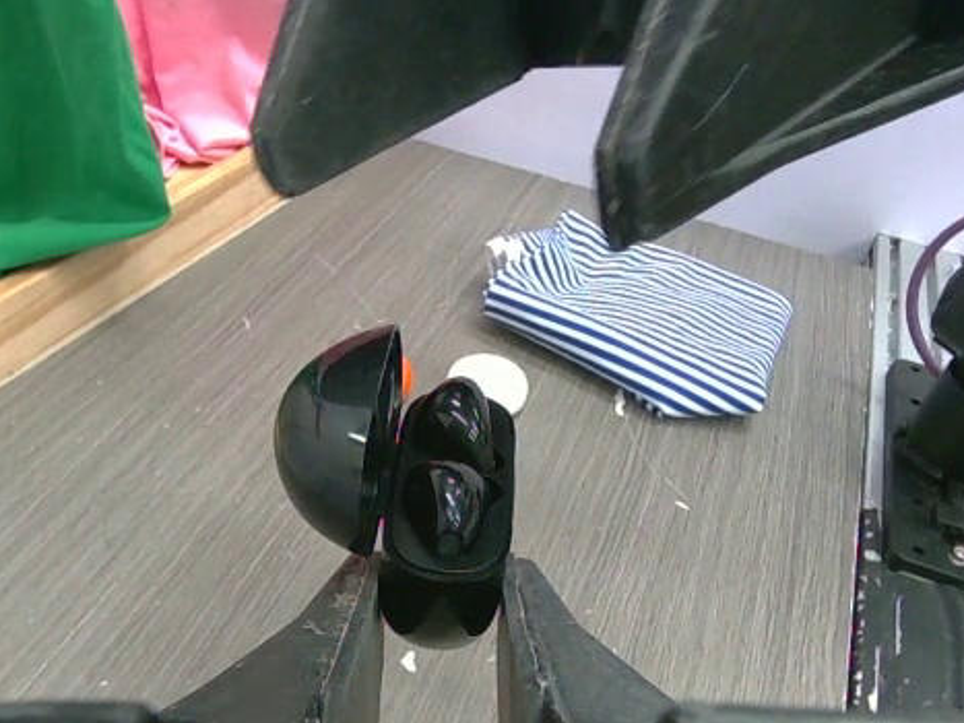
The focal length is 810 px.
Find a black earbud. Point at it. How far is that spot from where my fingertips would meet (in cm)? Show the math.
Where the fingertips would meet: at (431, 572), depth ≈ 14.9 cm
Black earbud: at (446, 503), depth ≈ 12.1 cm
Forward = object depth − fingertip depth = 12.1 − 14.9 = -2.8 cm
Right of the fingertips ≈ 0.3 cm
Down from the fingertips ≈ -1.4 cm
Distance = √(forward² + right² + down²) = √((-2.8)² + 0.3² + (-1.4)²) = 3.1 cm
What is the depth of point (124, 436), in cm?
44.5
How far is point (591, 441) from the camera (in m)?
0.481
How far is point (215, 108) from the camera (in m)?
0.668
